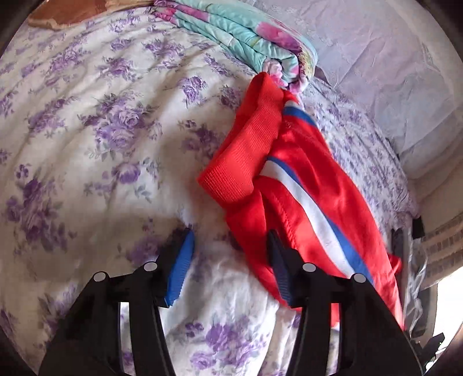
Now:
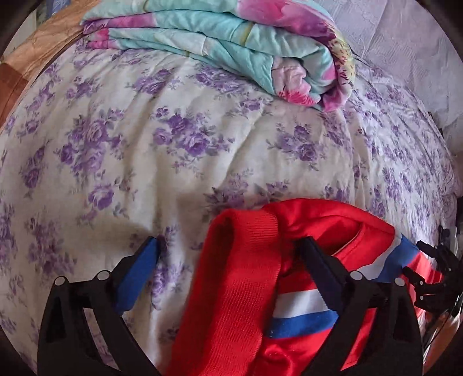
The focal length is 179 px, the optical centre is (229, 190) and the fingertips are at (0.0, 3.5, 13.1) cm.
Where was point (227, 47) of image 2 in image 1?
[243, 45]
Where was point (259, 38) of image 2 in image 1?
[261, 45]
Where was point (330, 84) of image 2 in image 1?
[295, 78]
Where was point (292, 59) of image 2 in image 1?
[275, 60]
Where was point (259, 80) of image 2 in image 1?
[255, 65]
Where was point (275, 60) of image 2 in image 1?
[266, 58]
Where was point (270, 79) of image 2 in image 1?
[261, 66]
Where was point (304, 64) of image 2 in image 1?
[282, 64]
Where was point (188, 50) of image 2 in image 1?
[221, 41]
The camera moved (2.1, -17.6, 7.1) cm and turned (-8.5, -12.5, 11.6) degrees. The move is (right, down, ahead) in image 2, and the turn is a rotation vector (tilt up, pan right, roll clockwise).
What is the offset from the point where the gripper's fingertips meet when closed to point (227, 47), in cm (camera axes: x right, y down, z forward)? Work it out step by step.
Match in image 1: (243, 45)
Lens distortion: too large to triangulate
Estimated depth ≈ 15.2 cm
Right of the camera ≈ -0.3 cm
Down from the camera ≈ -16.0 cm
From the fingertips = (right, down, depth) - fingertips = (-0.3, -16.0, 15.2) - (0.0, 3.5, 13.1) = (-0.3, -19.5, 2.1) cm
Between the fingers? no
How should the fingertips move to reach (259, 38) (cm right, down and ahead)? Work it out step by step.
Match in image 1: (261, 45)
Lens distortion: too large to triangulate
Estimated depth ≈ 13.6 cm
Right of the camera ≈ 3.1 cm
Down from the camera ≈ -16.0 cm
From the fingertips = (right, down, depth) - fingertips = (3.1, -16.0, 13.6) - (0.0, 3.5, 13.1) = (3.1, -19.5, 0.5) cm
Between the fingers? no
